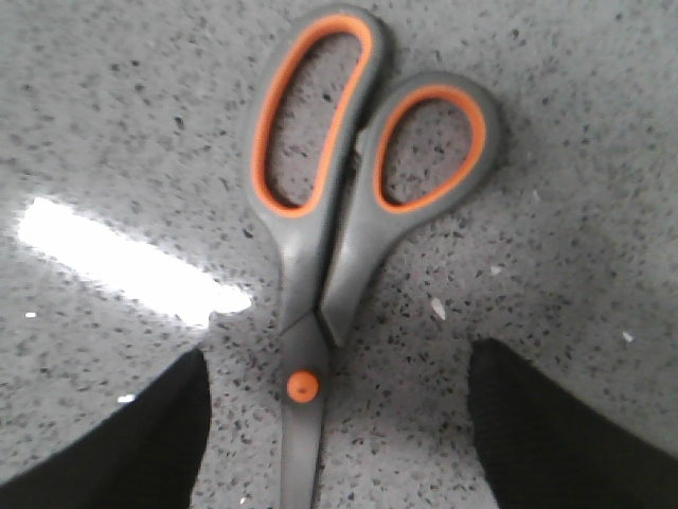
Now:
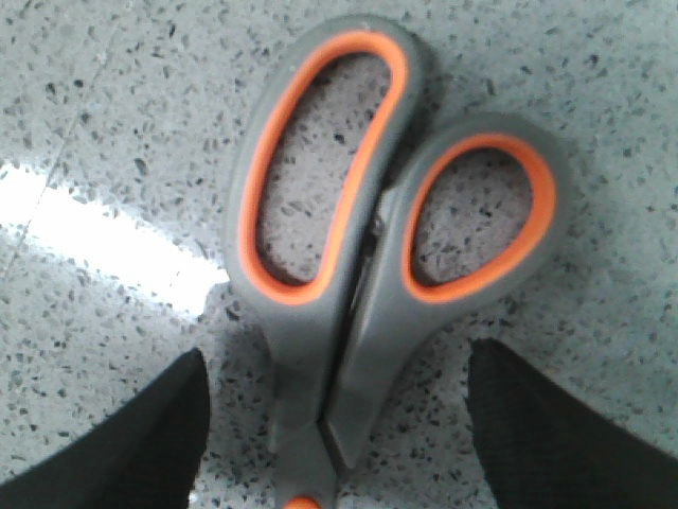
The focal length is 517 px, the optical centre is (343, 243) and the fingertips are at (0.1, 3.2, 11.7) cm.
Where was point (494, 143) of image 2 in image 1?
[442, 94]
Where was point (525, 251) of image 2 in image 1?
[467, 171]
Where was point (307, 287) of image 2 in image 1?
[303, 206]
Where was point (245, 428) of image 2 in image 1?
[258, 322]
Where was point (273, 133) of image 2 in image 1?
[277, 91]
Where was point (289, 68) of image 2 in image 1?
[288, 43]
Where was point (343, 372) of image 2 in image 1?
[332, 272]
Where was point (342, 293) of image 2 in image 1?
[329, 208]
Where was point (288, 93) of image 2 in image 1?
[287, 61]
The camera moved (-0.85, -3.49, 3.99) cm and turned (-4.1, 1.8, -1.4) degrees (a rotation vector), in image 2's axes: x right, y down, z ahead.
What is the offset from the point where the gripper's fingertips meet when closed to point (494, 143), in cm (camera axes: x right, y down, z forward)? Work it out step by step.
Match in image 1: (442, 94)
Lens distortion: small
Without the rotation = (442, 94) rotated by (4.1, -1.8, 1.4) degrees = (431, 56)
Disparity in y = 56 − 143 = -87 px
Pixels from centre = 56 − 243 = -187 px
Depth = (focal length × move down − pixels from centre × move ahead) ÷ disparity = (517 × (-3.49) − (-187) × 3.99) ÷ (-87) = (-1804.33 − (-746.13)) ÷ (-87) = -1058.2 ÷ (-87) = 12.2 cm
Right of the camera = (x − centre x) × depth ÷ focal length = (494 − 343) × 12.2 ÷ 517 = 3.6 cm
Down from the camera = (y − centre y) × depth ÷ focal length = (143 − 243) × 12.2 ÷ 517 = -2.4 cm
From the fingertips = (right, down, depth) − fingertips = (3.6, -2.4, 12.2) − (0.1, 3.2, 11.7) = (3.5, -5.6, 0.5) cm
Would closing now pinch that exact spot? no
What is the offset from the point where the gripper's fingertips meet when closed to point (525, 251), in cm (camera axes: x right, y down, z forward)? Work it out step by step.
Match in image 1: (467, 171)
Lens distortion: small
Without the rotation = (467, 171) rotated by (4.1, -1.8, 1.4) degrees = (454, 136)
Disparity in y = 136 − 251 = -115 px
Pixels from centre = 136 − 243 = -107 px
Depth = (focal length × move down − pixels from centre × move ahead) ÷ disparity = (517 × (-3.49) − (-107) × 3.99) ÷ (-115) = (-1804.33 − (-426.93)) ÷ (-115) = -1377.4 ÷ (-115) = 12.0 cm
Right of the camera = (x − centre x) × depth ÷ focal length = (525 − 343) × 12.0 ÷ 517 = 4.2 cm
Down from the camera = (y − centre y) × depth ÷ focal length = (251 − 243) × 12.0 ÷ 517 = 0.2 cm
From the fingertips = (right, down, depth) − fingertips = (4.2, 0.2, 12.0) − (0.1, 3.2, 11.7) = (4.1, -3.0, 0.3) cm
Would closing now pinch that exact spot? no
